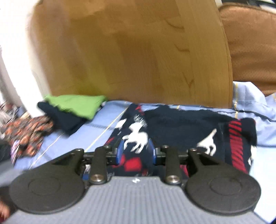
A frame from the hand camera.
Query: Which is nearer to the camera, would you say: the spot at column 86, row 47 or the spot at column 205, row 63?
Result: spot at column 205, row 63
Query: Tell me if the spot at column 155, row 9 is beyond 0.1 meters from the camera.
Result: Yep.
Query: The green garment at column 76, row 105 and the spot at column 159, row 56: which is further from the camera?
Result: green garment at column 76, row 105
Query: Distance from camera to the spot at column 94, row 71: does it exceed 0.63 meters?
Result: Nope.
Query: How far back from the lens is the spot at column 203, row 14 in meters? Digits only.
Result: 0.190
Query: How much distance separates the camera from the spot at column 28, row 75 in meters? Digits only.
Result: 0.579
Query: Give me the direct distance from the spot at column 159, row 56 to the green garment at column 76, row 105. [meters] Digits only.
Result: 0.284
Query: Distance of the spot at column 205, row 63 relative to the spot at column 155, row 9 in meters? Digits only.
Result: 0.174
